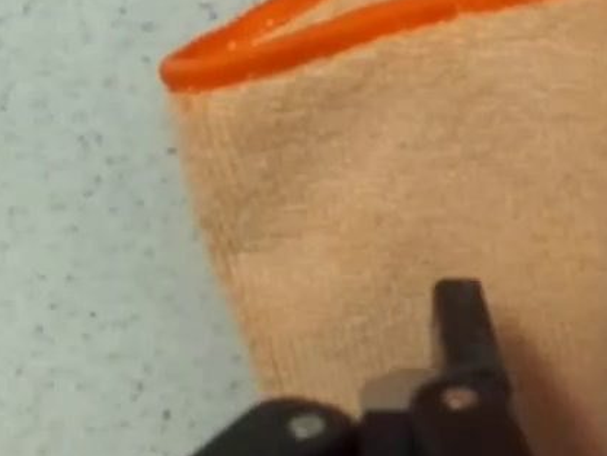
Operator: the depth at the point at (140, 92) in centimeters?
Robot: Approximately 21.2 centimeters.
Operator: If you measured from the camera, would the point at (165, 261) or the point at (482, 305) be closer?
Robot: The point at (482, 305), I think.
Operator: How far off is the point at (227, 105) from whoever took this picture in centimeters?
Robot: I'd estimate 19.8 centimeters.
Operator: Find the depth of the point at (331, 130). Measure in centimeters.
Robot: Around 19.4 centimeters.
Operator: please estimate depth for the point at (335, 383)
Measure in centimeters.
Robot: Roughly 20.0 centimeters.
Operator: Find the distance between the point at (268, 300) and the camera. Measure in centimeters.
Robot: 20.3 centimeters.
